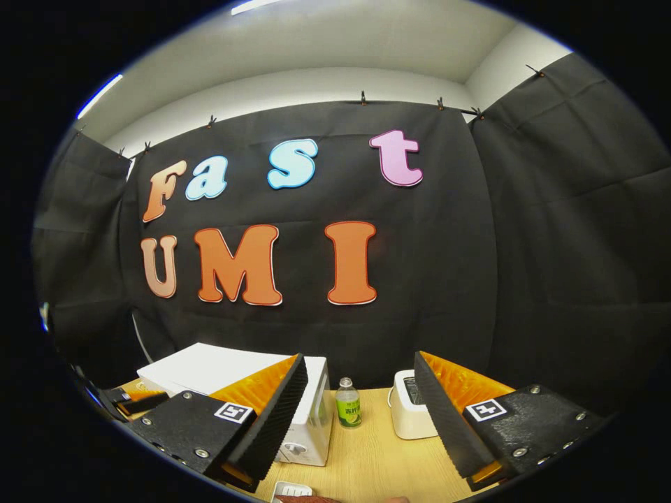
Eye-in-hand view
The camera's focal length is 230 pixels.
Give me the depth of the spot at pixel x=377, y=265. The camera is 28.1 in from the spot at pixel x=377, y=265.
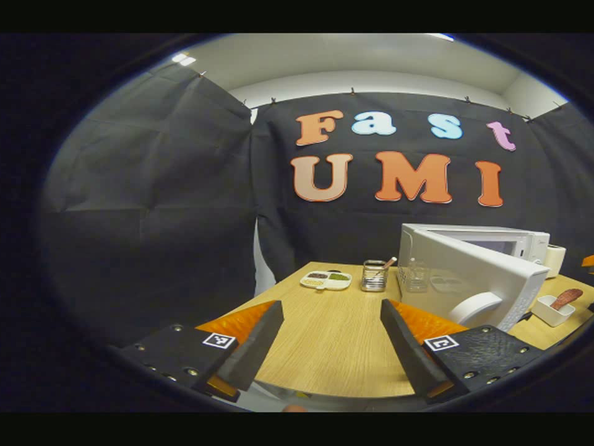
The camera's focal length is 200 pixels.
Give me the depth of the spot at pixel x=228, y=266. The camera is 37.0 in from the spot at pixel x=228, y=266.
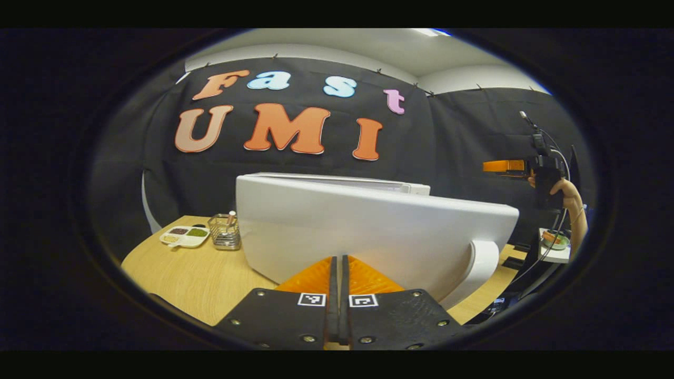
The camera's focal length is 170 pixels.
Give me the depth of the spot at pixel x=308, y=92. The camera is 28.3 in from the spot at pixel x=308, y=92.
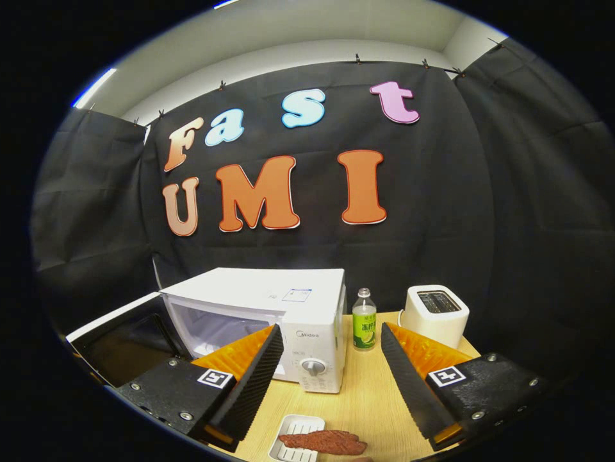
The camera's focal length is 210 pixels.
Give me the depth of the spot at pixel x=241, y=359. The camera is 3.6 in from the spot at pixel x=241, y=359.
